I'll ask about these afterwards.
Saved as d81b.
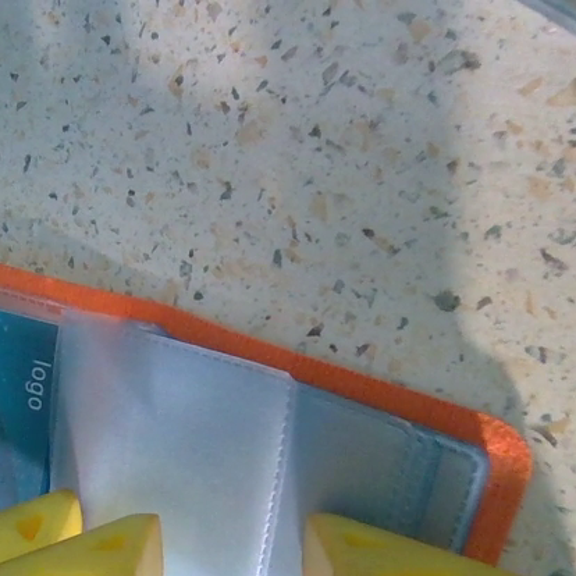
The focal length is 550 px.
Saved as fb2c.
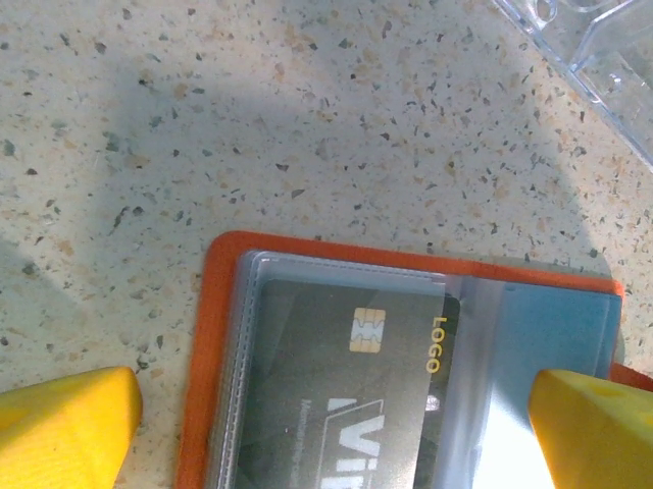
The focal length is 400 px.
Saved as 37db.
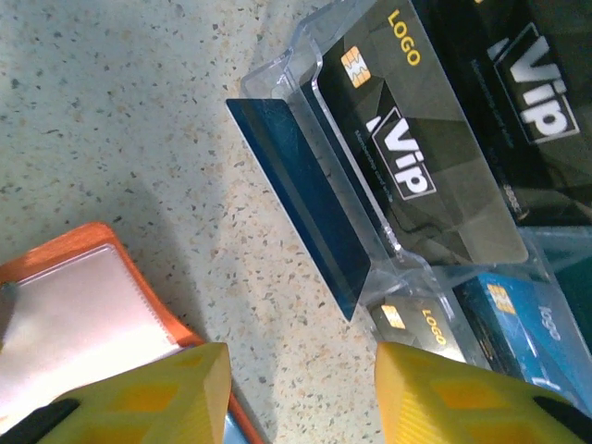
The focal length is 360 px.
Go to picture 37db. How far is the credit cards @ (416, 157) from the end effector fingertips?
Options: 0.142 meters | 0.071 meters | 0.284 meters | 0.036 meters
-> 0.071 meters
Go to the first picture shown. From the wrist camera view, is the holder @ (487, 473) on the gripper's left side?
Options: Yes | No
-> No
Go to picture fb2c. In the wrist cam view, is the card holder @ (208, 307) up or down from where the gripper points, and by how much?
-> 0.014 meters up.
